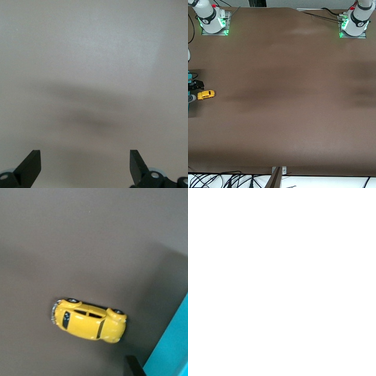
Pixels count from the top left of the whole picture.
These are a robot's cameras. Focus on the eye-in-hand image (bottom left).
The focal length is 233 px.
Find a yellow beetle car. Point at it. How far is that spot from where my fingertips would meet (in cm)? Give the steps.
Where the fingertips would meet: at (57, 360), depth ≈ 16.4 cm
Yellow beetle car: at (90, 322), depth ≈ 32.2 cm
Forward = object depth − fingertip depth = 32.2 − 16.4 = 15.8 cm
Right of the fingertips ≈ 3.5 cm
Down from the fingertips ≈ 0.6 cm
Distance = √(forward² + right² + down²) = √(15.8² + 3.5² + 0.6²) = 16.2 cm
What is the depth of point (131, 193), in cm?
30.7
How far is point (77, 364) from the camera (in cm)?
38.2
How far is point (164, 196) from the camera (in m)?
0.304
